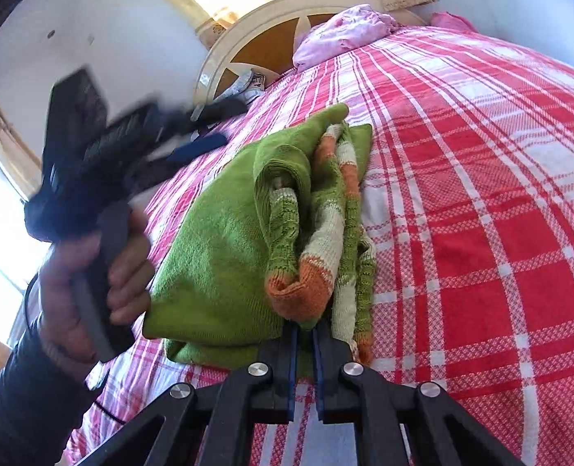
The bedsheet @ <481, 216> has a depth from the camera of 11.0 centimetres.
In camera coordinates, pixel <191, 292> has a depth of 16.3 centimetres.
Of pixel <448, 233> and pixel <460, 314>, nearest the camera position is pixel <460, 314>.
Between pixel <382, 71> and pixel <252, 411>, the one closer to the camera is pixel <252, 411>.
Going straight from pixel <460, 314> to the bedsheet @ <481, 216> covers 6.0 centimetres.
The picture puts pixel <352, 415> at a depth of 5.7 centimetres.
The camera is separated from pixel <260, 441> by 9.7 centimetres.
The straight-line distance between pixel <260, 441> and pixel <352, 415> is 7.5 centimetres.
